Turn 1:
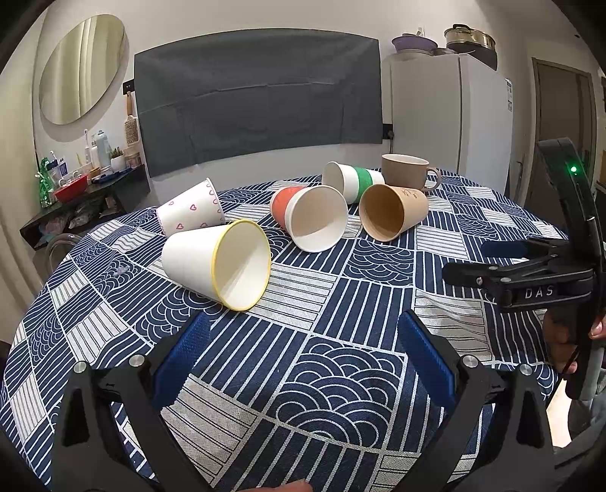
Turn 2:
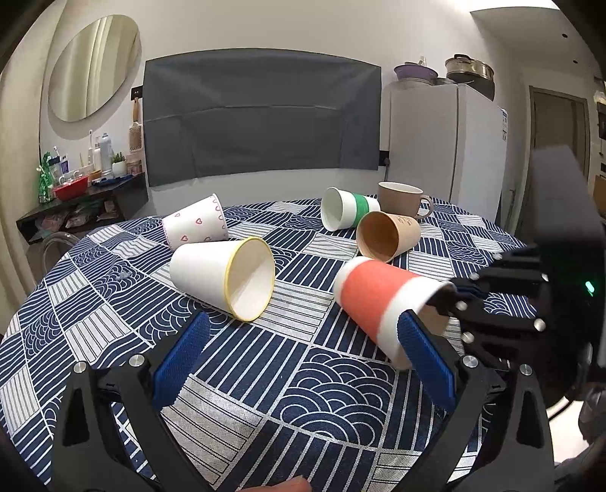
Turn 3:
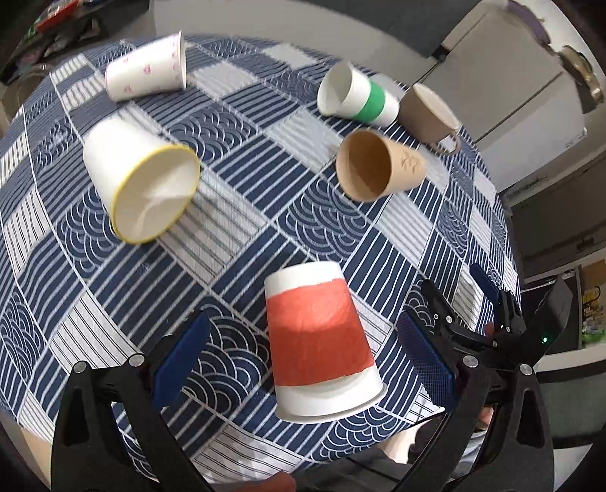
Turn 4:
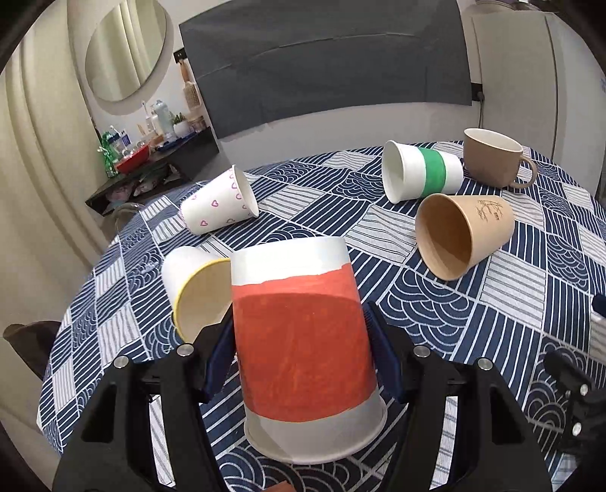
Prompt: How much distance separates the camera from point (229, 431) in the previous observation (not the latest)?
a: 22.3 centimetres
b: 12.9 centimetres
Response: b

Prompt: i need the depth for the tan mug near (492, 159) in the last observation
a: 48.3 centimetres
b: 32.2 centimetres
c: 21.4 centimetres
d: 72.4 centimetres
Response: c

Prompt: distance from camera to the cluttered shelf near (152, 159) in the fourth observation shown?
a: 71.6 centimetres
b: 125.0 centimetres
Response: a

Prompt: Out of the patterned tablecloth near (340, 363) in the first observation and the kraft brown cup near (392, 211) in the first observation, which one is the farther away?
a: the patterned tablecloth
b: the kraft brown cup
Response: b

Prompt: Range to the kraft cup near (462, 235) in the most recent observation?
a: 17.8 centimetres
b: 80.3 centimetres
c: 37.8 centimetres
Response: a

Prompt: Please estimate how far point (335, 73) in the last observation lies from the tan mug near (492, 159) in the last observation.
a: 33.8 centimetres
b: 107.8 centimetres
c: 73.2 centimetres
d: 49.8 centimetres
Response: c

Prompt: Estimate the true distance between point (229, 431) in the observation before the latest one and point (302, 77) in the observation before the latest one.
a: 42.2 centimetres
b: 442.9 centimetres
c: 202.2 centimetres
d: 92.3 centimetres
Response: a

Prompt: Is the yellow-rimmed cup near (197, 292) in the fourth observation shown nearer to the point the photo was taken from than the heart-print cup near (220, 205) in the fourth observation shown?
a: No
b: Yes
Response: b

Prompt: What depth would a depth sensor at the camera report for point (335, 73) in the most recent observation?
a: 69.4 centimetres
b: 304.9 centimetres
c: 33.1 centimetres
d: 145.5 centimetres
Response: a

